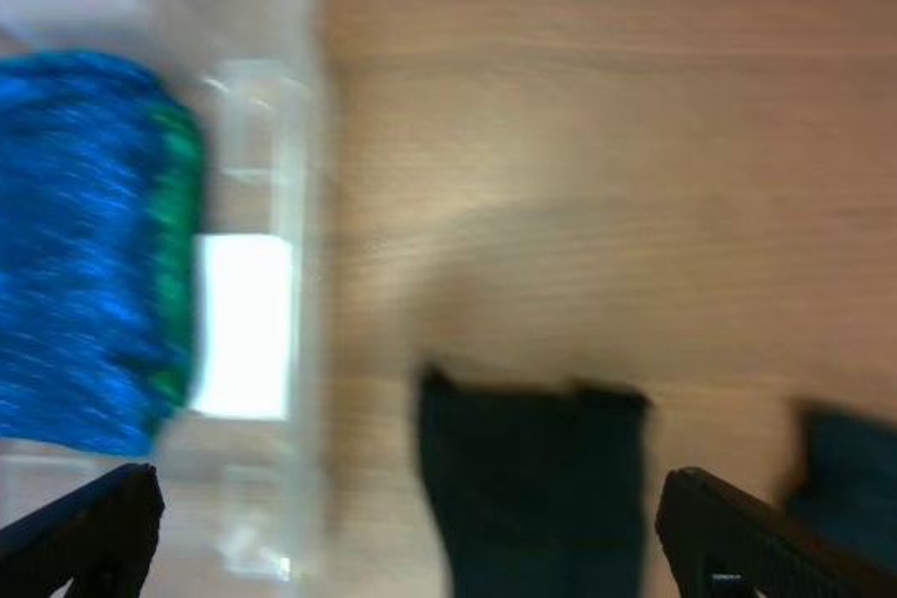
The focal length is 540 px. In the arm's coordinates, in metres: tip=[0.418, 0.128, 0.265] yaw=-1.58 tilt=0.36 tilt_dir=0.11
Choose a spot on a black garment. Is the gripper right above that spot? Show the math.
Black garment: at (530, 454)
Spot straight below the gripper: (429, 321)
Error right in the picture: about 0.067 m
Error up in the picture: about -0.085 m
Picture right, in the arm's axes = (cos(yaw), sin(yaw)) = (cos(-1.58), sin(-1.58)) = (-0.009, -1.000)
Picture up, in the arm's axes = (-sin(yaw), cos(yaw)) = (1.000, -0.009)
Move = error right * picture right + error up * picture up = 0.067 * (-0.009, -1.000) + (-0.085) * (1.000, -0.009) = (-0.086, -0.066) m
Goal = tip + move = (0.418, 0.128) + (-0.086, -0.066) = (0.332, 0.062) m
Distance to move = sqrt((-0.086)^2 + (-0.066)^2) = 0.108 m
Lined up (within 0.02 m)? 0.108 >= 0.02, so no
